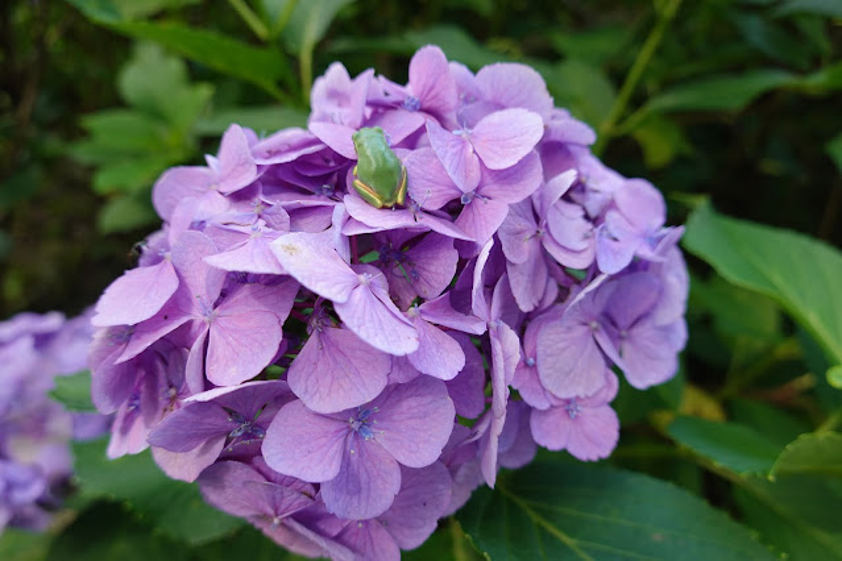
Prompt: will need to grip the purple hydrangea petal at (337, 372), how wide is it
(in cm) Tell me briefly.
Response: The purple hydrangea petal at (337, 372) is roughly 2.3 centimetres across.

